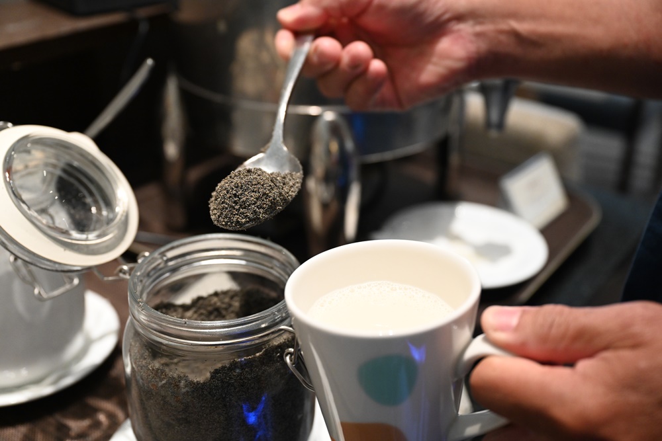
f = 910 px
Edge to edge, how wide is the metal spoon at 263,168? [metres] Reply in plain English. Around 0.034 m across.
Determine the physical width of the white card at 535,190. [metres] Reply in plain English. It measures about 0.067 m.
which one closer to camera, the white plate at 475,239 or the metal spoon at 263,168? Reply in plain English. It's the metal spoon.
